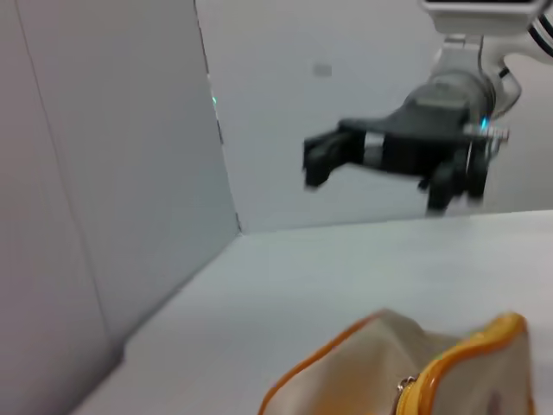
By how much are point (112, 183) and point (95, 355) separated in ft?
0.681

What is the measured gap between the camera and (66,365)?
22.02 inches

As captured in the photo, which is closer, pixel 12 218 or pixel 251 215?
pixel 12 218

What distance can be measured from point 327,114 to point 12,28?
50.8 cm

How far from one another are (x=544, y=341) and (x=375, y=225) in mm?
432

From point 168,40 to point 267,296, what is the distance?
1.404 ft

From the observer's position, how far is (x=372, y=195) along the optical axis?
2.998 feet

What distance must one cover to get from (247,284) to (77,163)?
0.286 metres

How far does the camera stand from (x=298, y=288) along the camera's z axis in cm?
70.8

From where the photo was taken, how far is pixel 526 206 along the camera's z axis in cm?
85.1

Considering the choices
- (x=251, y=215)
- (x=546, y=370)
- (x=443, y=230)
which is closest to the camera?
(x=546, y=370)

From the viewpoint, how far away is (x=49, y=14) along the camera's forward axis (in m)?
0.589

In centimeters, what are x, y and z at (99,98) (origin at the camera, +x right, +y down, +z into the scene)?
(-21.1, -13.7, 65.5)

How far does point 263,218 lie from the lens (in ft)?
3.234

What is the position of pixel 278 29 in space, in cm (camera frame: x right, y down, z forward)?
(1.3, -30.0, 88.1)

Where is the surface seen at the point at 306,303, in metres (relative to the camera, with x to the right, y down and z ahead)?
(0.044, 0.117, 0.657)

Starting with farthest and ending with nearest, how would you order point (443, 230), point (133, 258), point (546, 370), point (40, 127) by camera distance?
point (443, 230) > point (133, 258) > point (40, 127) > point (546, 370)

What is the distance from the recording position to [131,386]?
1.785ft

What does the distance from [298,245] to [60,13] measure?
0.485 m

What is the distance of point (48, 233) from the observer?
55.4cm

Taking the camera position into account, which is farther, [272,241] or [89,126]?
[272,241]

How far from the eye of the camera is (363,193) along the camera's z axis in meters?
0.918

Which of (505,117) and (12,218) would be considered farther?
(505,117)
